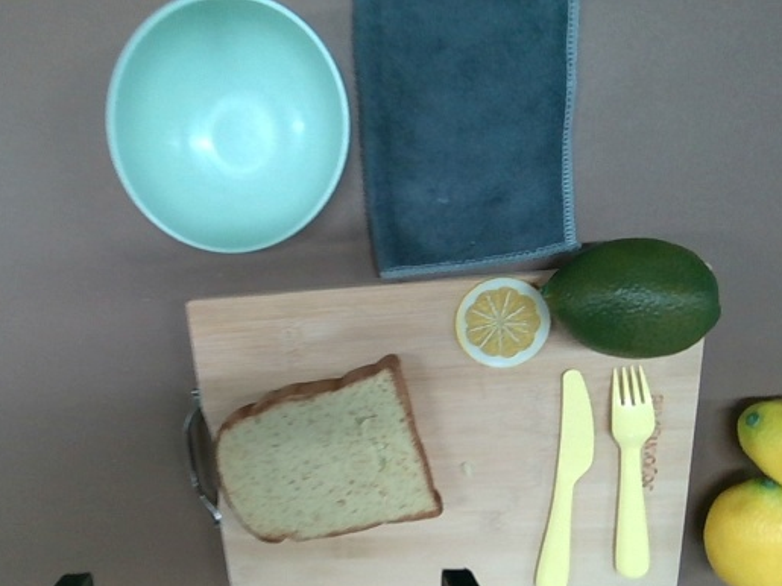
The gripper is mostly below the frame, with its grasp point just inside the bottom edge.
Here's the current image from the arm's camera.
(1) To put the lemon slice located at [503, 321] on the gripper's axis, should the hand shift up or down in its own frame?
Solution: up
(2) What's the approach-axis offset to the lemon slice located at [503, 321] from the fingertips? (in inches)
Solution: approximately 8.5 inches
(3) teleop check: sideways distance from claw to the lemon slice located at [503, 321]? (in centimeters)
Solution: right: 13.7 centimeters
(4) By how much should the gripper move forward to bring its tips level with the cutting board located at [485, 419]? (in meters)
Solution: approximately 0.234 meters
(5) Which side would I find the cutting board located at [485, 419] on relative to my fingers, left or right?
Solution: right
